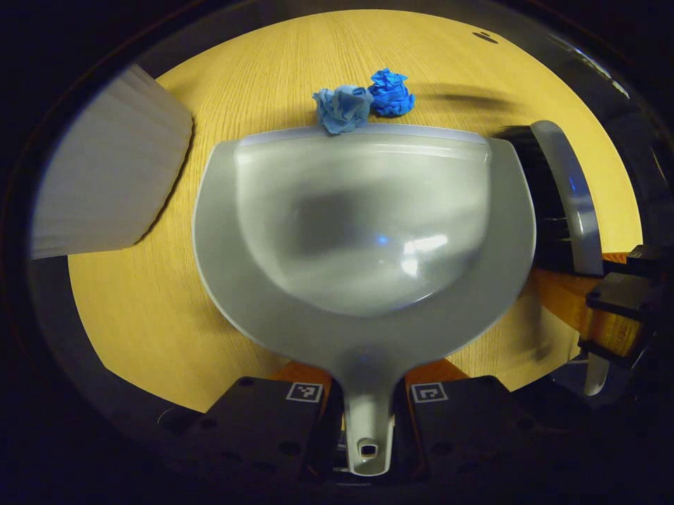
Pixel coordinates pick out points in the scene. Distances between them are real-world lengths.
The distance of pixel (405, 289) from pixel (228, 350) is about 0.16 metres.
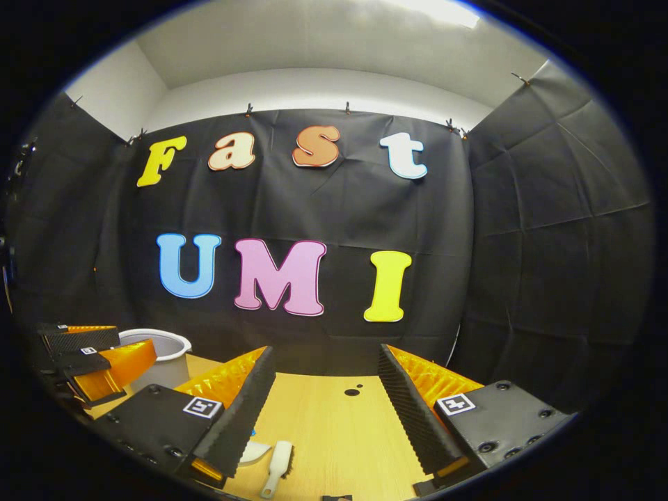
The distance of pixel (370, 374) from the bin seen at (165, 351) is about 0.78 metres.
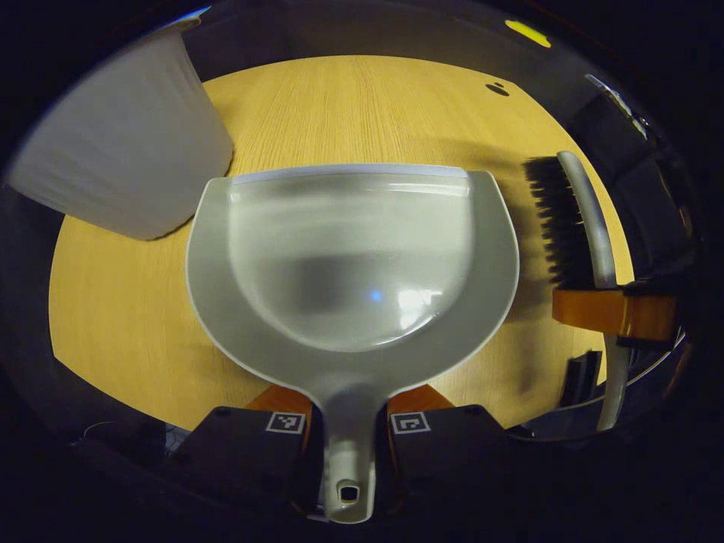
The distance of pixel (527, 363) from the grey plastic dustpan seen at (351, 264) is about 0.17 metres.
